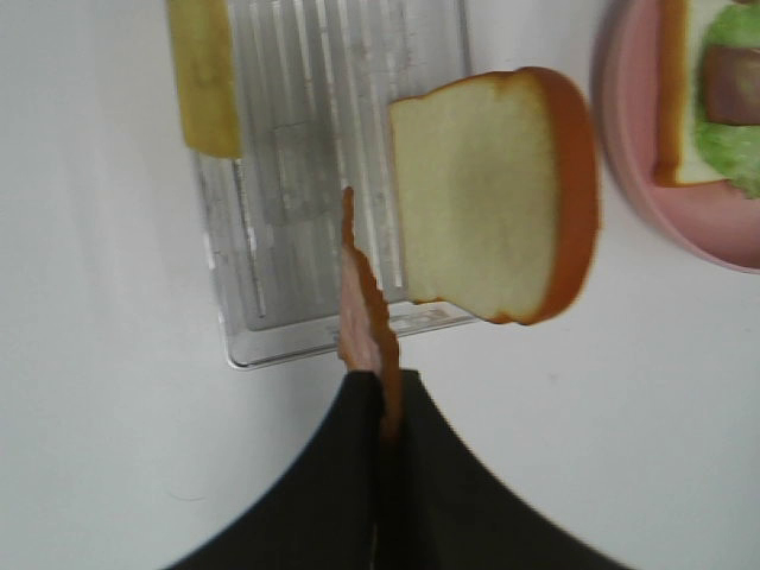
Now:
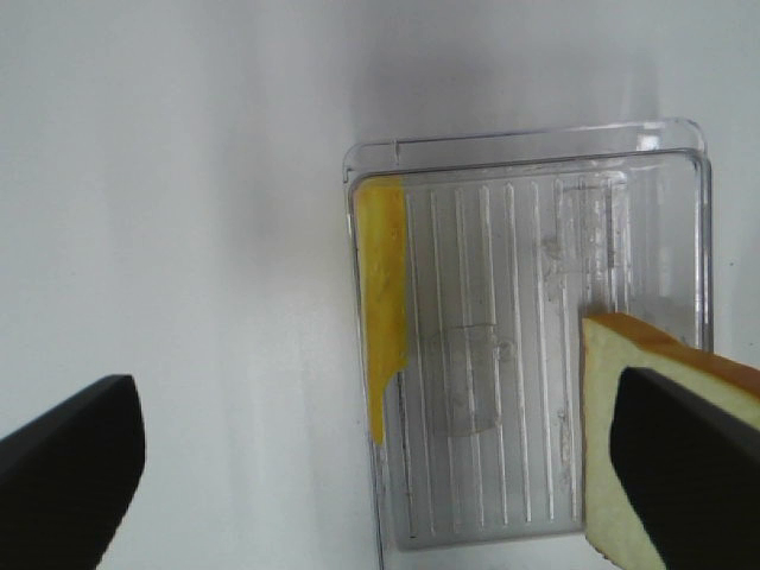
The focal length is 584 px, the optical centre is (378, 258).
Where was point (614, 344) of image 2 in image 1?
[406, 113]
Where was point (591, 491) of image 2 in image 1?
[407, 255]
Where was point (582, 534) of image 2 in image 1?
[406, 301]
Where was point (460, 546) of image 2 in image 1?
[304, 321]
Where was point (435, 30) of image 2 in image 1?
out of view
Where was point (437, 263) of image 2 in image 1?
[261, 67]
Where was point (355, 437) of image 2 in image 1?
[201, 228]
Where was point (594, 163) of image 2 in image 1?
out of view
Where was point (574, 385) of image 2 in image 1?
[389, 172]
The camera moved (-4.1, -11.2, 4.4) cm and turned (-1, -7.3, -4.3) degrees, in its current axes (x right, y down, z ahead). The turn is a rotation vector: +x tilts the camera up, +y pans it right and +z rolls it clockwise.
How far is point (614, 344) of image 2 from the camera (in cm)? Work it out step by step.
Same point in image 1: (406, 113)
Lens distortion: small
Without the rotation = (406, 113) rotated by (1, 7.3, 4.3) degrees = (493, 105)
Disparity in y = 105 - 344 = -239 px
Pixels from centre = 105 - 258 = -153 px
Depth = (focal length * move down - pixels from centre * move ahead) / disparity = (584 * (-11.2) - (-153) * 4.4) / (-239) = (-6540.8 - (-673.2)) / (-239) = -5867.6 / (-239) = 24.6 cm
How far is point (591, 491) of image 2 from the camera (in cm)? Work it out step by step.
Same point in image 1: (407, 255)
Lens distortion: small
Without the rotation = (407, 255) rotated by (1, 7.3, 4.3) degrees = (483, 250)
Disparity in y = 250 - 491 = -241 px
Pixels from centre = 250 - 258 = -8 px
Depth = (focal length * move down - pixels from centre * move ahead) / disparity = (584 * (-11.2) - (-8) * 4.4) / (-241) = (-6540.8 - (-35.2)) / (-241) = -6505.6 / (-241) = 27.0 cm
